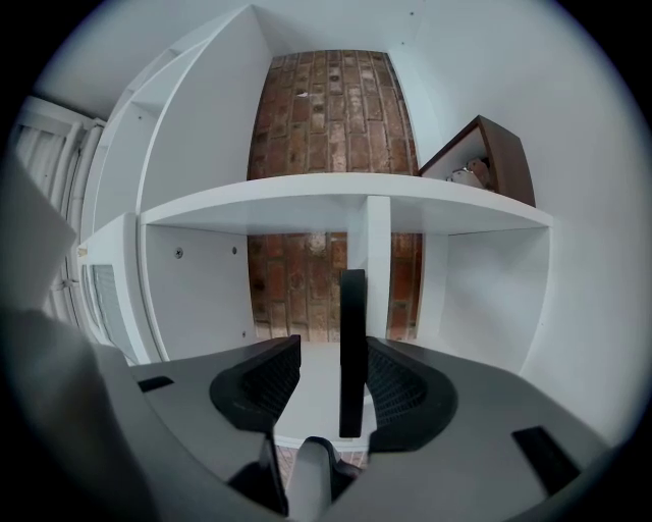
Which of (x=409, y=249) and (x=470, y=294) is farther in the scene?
(x=409, y=249)

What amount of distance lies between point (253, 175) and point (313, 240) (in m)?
0.264

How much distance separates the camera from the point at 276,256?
16.02 inches

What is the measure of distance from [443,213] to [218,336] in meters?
0.365

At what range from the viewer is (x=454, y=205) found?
3.75 inches

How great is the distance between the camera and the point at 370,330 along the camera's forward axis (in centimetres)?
9.8

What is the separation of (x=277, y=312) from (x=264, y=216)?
0.345 meters

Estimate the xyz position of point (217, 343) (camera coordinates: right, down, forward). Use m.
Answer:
(-0.194, 0.142, 0.215)

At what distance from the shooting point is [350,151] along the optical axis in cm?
36.9

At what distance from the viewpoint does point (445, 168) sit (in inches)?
8.73

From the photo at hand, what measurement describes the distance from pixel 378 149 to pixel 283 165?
27.1cm

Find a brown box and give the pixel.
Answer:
(494,161)

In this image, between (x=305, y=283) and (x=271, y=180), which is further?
(x=305, y=283)

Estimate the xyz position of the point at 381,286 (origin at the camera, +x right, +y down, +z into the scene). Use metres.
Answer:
(0.034, 0.016, 0.096)

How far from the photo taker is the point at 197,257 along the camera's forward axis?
186 mm

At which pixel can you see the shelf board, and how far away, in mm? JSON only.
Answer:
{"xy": [346, 209], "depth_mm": 130}

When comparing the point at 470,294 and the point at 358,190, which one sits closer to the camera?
the point at 358,190

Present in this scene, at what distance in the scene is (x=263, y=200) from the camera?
0.323 feet

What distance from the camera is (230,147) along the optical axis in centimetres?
25.1
